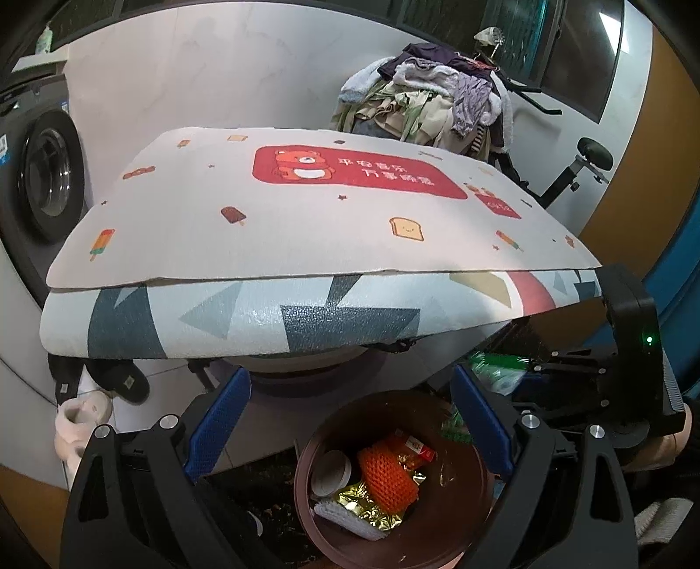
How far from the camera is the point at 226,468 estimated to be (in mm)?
465

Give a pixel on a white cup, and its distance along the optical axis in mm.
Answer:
(330, 466), 379 mm

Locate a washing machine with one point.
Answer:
(40, 184)

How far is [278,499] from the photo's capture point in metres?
0.441

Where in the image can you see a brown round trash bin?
(475,508)

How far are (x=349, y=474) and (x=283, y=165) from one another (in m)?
0.499

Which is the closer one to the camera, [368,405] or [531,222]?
[368,405]

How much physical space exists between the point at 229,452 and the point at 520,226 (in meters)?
0.778

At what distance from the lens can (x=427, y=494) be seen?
36.7cm

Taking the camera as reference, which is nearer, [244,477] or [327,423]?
[327,423]

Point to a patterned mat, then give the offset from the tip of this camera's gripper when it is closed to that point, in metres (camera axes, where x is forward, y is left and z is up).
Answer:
(306, 219), offset (0.157, 0.045, 0.113)

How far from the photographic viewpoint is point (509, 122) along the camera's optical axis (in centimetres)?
84.3

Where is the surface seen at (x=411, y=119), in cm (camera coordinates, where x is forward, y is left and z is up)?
(81.7, -22.9, 62.3)

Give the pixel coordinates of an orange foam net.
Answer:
(387, 477)

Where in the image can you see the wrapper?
(499, 370)

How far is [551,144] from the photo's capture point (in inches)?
40.64

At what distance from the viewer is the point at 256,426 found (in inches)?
21.83

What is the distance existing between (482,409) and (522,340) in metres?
1.070

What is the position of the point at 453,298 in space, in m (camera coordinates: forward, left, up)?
(0.253, -0.104, -0.008)

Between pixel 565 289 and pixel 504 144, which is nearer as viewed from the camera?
pixel 565 289

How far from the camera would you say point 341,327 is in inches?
8.24

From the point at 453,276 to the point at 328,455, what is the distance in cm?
35.2

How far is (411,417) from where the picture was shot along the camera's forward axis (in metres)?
0.367
